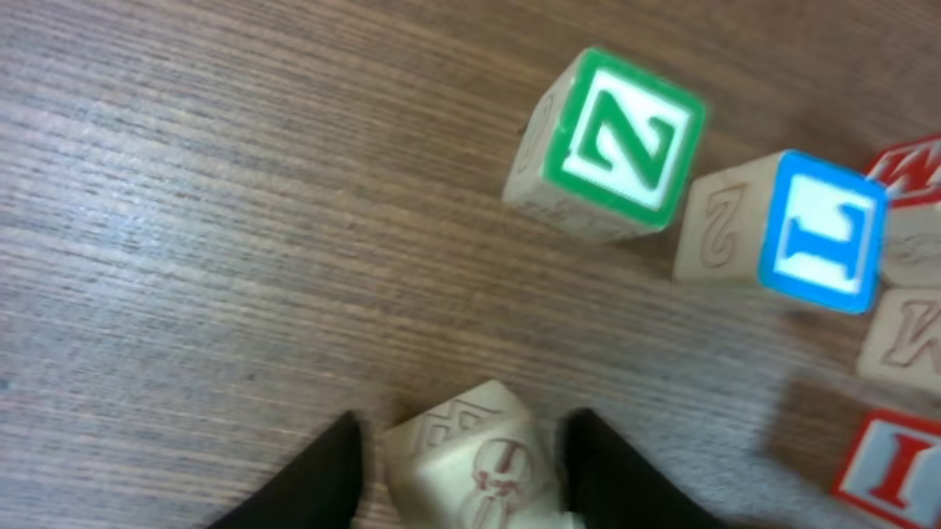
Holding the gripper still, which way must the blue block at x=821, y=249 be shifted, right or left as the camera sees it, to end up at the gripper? left
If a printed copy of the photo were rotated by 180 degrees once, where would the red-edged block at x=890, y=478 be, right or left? left
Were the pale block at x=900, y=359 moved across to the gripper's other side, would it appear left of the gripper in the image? yes
